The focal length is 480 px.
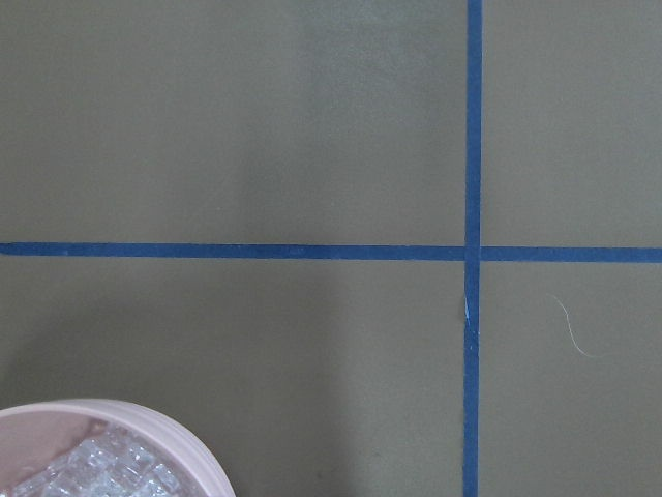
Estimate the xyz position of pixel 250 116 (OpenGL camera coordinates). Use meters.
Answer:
(-0.058, 0.093, -0.341)

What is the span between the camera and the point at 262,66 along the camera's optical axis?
0.341m

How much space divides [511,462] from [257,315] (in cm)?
20.1

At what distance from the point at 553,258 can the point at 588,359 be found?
7.2 cm

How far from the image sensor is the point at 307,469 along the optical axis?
0.333 meters

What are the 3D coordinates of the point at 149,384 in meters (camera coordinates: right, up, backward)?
(-0.130, -0.098, -0.341)

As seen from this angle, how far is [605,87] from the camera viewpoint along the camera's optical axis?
0.325 meters

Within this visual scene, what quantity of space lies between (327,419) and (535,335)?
154 millimetres

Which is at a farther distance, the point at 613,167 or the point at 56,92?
the point at 56,92

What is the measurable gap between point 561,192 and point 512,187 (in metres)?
0.033

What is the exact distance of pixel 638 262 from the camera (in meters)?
0.322

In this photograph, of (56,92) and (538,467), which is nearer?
(538,467)

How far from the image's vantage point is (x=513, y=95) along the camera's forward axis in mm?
329

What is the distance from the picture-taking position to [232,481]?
1.101ft

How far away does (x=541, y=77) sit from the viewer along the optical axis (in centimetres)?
32.8

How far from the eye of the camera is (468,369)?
0.327 metres

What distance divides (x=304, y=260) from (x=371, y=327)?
0.217 ft

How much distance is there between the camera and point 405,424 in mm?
329

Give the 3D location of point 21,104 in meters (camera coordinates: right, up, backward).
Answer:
(-0.230, 0.106, -0.352)

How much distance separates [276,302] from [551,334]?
7.46 inches
